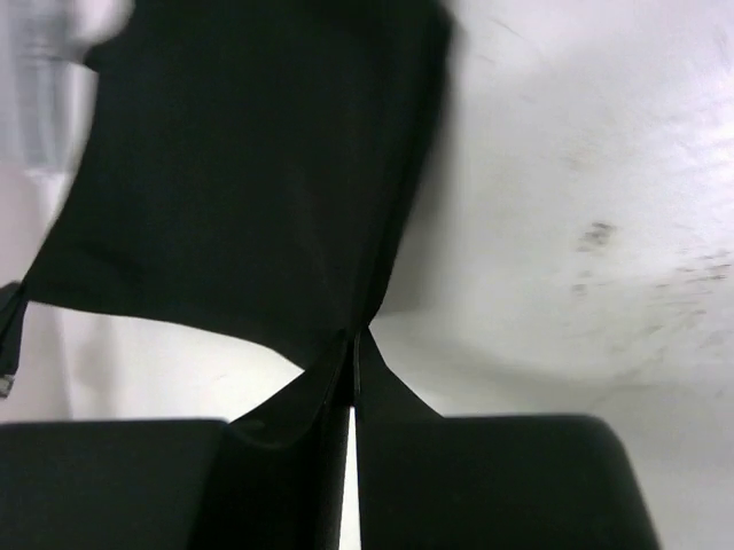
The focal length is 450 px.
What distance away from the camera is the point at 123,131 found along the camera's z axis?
34.6cm

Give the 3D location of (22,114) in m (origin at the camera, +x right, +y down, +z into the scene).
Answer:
(-0.433, -0.207, 0.557)

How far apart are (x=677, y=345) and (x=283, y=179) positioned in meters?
0.188

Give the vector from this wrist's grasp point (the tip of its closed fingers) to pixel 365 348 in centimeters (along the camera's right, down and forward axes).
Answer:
(0.4, 0.0, -2.7)

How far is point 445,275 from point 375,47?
0.100 m

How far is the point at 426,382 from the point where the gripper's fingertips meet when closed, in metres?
0.060

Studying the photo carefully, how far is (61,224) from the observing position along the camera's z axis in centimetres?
39.4

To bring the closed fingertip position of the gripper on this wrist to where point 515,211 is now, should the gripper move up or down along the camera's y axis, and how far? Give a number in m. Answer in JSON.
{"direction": "up", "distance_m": 0.043}

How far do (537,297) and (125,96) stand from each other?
0.339 m

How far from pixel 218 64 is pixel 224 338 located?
17.4cm

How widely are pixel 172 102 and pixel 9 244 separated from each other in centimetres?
54.5

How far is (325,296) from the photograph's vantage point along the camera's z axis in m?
0.230

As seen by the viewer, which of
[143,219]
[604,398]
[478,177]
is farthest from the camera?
[143,219]

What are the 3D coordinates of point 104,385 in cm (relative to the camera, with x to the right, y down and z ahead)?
(-30.4, 12.3, 51.4)

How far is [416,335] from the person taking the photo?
0.196 metres

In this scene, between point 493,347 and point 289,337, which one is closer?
point 493,347

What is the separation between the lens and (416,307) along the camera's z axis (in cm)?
19.5

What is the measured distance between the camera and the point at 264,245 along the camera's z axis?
0.257 metres

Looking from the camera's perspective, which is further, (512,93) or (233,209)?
(233,209)

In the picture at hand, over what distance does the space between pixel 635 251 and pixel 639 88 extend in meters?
0.048

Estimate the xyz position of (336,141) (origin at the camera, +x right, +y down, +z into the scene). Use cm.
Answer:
(-1.5, -6.4, 21.0)

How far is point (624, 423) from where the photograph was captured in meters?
0.142

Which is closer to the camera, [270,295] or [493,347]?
[493,347]

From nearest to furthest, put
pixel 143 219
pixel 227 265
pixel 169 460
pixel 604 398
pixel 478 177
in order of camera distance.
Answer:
pixel 169 460, pixel 604 398, pixel 478 177, pixel 227 265, pixel 143 219

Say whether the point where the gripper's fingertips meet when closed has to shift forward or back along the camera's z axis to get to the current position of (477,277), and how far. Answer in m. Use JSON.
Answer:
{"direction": "forward", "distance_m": 0.025}

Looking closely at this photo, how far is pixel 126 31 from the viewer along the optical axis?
0.338 meters

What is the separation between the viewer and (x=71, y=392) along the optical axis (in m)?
0.625
